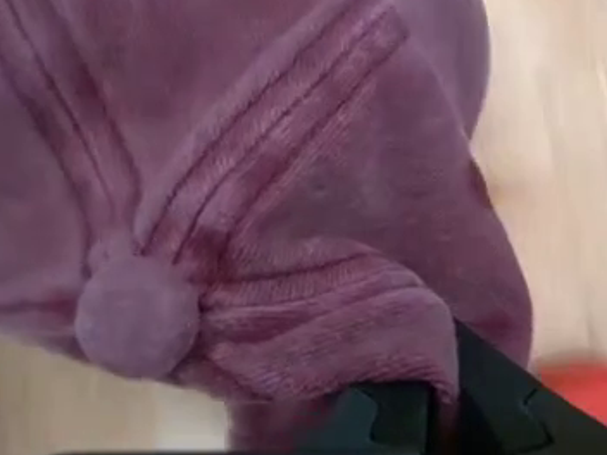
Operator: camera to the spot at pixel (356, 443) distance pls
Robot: 2.3 in
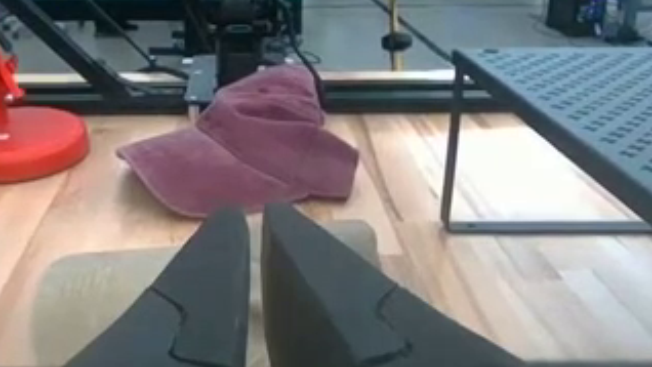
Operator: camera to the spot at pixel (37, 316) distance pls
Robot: 13.5 in
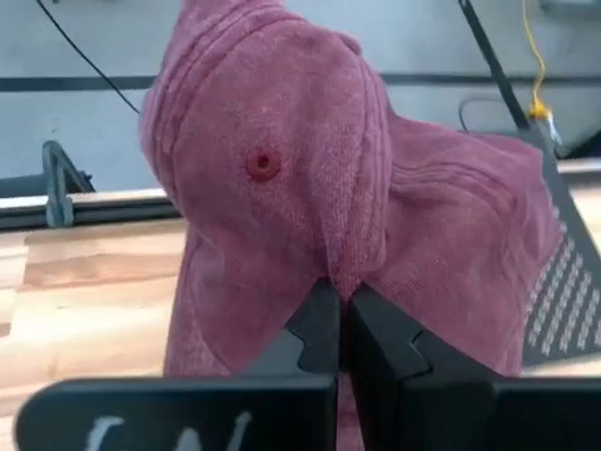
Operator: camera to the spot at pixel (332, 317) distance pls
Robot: 3.1 in
